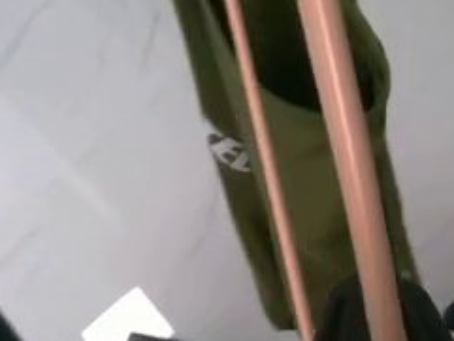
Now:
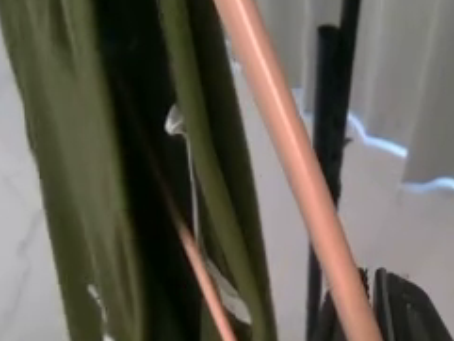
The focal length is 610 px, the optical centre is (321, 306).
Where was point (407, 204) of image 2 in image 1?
out of view
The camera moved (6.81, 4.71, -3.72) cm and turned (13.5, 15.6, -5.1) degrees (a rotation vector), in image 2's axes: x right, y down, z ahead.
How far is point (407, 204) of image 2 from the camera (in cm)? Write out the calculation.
In image 1: out of view, so can't triangulate
Depth ~ 155.8 cm
